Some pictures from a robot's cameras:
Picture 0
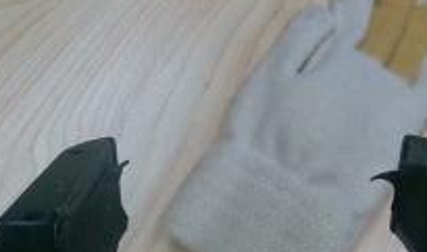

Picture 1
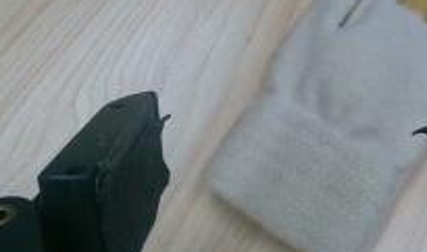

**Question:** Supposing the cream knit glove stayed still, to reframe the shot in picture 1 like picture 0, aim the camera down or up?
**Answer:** up

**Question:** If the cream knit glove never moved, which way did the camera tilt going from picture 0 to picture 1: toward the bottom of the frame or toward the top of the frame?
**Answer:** toward the bottom of the frame

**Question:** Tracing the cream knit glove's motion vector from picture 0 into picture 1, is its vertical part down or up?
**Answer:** up

